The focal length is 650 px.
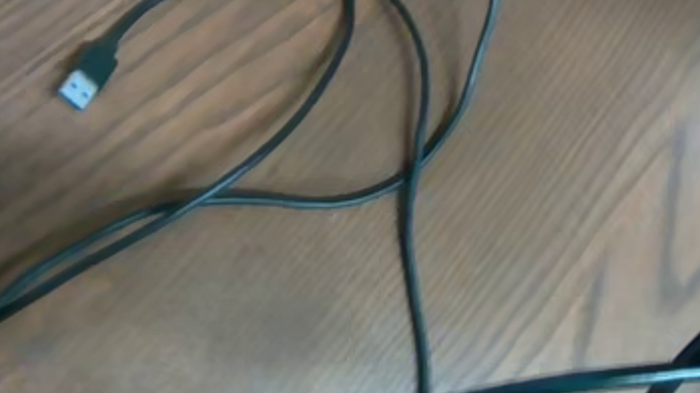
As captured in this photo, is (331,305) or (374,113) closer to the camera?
(331,305)

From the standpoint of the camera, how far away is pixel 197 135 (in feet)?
1.007

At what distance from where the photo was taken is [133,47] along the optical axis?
31.2 cm

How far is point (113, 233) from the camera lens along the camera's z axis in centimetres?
28.7

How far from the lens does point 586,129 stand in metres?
0.362

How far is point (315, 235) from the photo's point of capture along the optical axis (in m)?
0.307

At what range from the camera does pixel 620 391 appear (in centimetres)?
32.2

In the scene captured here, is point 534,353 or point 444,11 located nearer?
point 534,353

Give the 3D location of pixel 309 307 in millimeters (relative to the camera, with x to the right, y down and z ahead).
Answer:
(-17, 50, 296)

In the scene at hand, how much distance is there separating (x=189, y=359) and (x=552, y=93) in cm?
23.7

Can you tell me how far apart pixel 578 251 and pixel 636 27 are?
0.516 ft

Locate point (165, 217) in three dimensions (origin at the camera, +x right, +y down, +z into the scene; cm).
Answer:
(-7.9, 0.9, 29.1)

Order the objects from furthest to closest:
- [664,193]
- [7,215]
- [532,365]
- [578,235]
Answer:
[664,193]
[578,235]
[532,365]
[7,215]

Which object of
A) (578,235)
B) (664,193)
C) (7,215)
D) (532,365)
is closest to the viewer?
(7,215)

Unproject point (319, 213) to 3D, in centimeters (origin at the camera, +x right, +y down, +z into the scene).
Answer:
(-1.3, 0.8, 31.0)

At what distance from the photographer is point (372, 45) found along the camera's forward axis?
1.125 ft

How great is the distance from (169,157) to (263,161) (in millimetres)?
42

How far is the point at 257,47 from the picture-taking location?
326 millimetres

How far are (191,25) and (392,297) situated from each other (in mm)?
162

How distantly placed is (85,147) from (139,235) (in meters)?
0.046

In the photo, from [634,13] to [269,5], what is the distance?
228mm

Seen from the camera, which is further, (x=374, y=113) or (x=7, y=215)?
(x=374, y=113)

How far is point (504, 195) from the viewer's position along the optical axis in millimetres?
336
